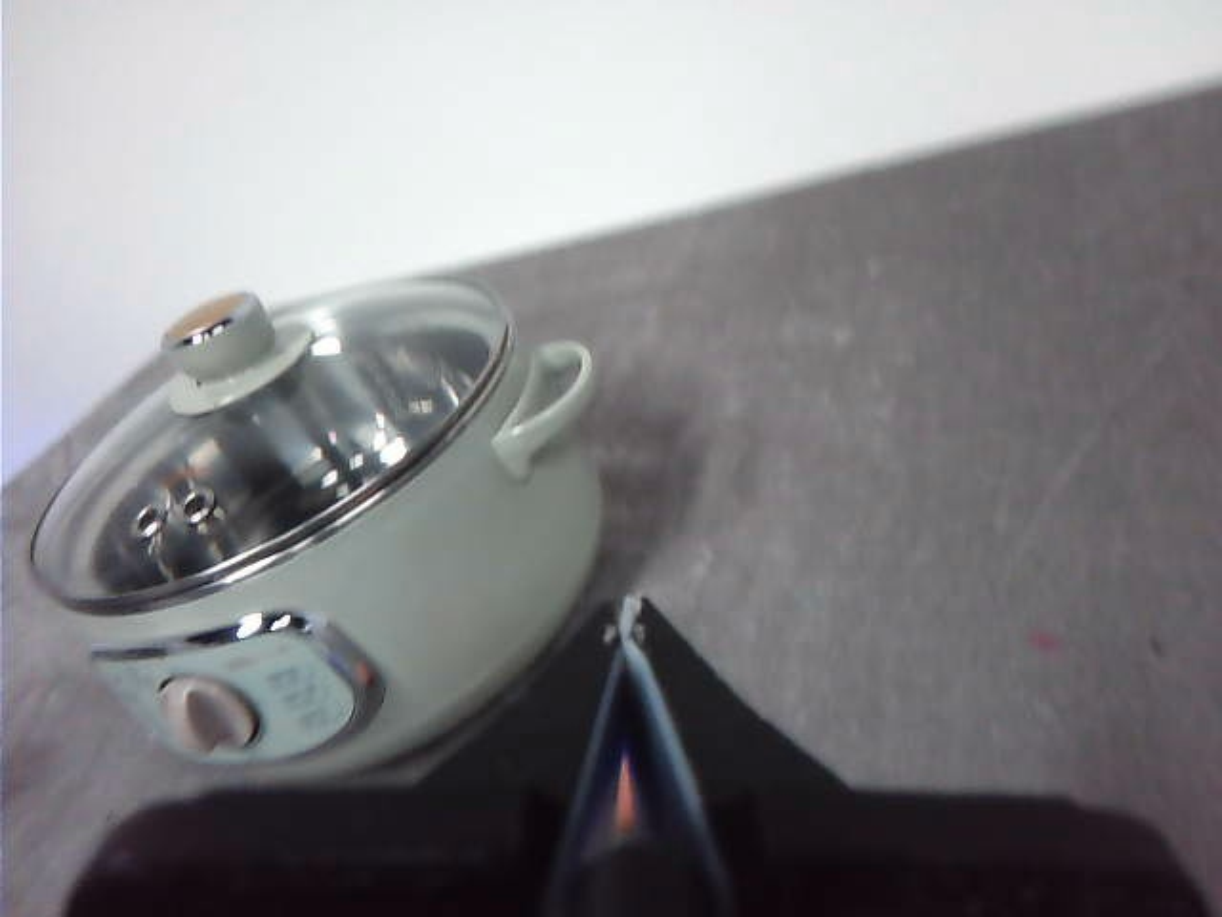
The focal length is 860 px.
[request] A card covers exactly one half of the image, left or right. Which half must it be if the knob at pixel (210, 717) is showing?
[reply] right
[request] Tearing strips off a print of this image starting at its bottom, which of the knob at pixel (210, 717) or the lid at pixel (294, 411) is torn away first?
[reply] the knob
